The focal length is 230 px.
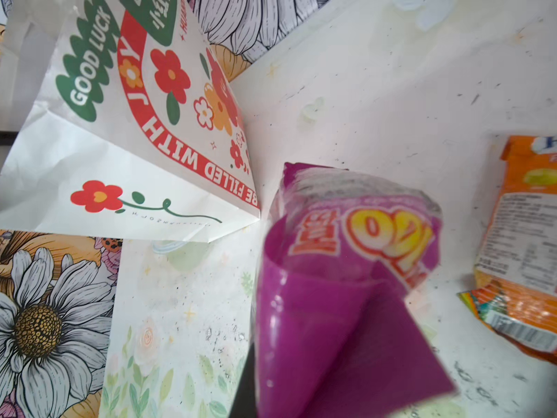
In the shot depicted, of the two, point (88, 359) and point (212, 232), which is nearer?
point (212, 232)

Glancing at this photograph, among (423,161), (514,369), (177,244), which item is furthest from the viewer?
(177,244)

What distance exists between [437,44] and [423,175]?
143 mm

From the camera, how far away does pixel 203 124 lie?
0.268 metres

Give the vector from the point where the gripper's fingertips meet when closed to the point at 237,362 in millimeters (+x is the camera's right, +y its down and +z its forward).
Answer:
(-50, 145, 224)

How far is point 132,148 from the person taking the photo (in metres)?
0.181

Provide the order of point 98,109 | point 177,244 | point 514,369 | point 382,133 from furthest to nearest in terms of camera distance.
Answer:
point 177,244
point 382,133
point 514,369
point 98,109

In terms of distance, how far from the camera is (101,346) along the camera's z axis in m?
0.549

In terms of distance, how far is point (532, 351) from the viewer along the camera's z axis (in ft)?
0.556

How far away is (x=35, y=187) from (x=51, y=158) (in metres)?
0.026

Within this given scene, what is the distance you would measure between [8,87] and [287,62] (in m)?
0.359

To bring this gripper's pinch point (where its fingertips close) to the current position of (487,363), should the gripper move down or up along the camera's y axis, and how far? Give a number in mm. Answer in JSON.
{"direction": "down", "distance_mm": 59}

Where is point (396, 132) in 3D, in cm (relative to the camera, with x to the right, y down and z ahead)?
(13.2, -8.0, 28.0)

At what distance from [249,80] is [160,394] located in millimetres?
564

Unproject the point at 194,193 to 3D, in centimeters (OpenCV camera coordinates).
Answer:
(-9.3, -1.5, 25.0)

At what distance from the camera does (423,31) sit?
296mm

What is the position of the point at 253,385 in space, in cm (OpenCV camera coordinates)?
(-0.7, 4.8, 6.6)

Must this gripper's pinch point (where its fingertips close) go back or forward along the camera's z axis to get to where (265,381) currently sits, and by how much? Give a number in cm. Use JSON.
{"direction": "back", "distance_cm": 3.5}

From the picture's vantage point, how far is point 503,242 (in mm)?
181

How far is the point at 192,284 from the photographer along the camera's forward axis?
407mm

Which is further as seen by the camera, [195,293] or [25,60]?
[195,293]

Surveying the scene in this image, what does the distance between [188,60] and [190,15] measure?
76 millimetres

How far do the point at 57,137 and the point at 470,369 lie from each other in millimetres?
346

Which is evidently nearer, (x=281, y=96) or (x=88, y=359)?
(x=281, y=96)

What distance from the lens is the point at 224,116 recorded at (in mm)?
319

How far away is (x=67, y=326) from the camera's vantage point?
506 mm

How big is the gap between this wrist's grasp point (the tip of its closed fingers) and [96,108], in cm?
18.5
